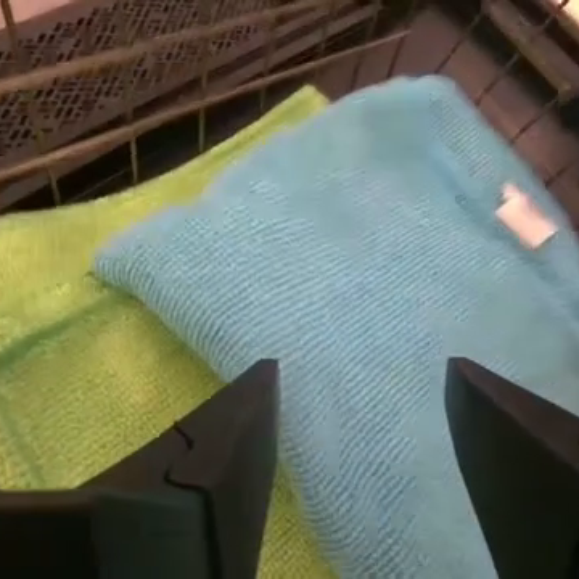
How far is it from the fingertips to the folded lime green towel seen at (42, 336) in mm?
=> 98 mm
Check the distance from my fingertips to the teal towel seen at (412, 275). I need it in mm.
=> 71 mm
